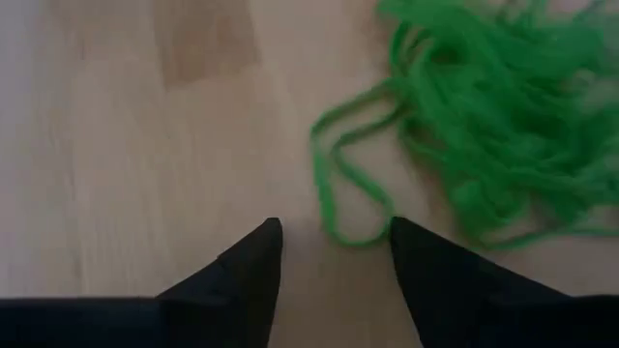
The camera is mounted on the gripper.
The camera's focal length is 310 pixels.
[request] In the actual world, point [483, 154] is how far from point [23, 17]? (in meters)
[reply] 0.207
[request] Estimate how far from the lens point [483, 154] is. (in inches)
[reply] 3.8
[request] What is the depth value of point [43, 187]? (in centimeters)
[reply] 12.3
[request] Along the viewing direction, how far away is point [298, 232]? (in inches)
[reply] 4.4
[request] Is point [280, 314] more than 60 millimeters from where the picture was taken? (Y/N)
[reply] Y
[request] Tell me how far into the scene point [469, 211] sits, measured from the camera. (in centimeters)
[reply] 10.1
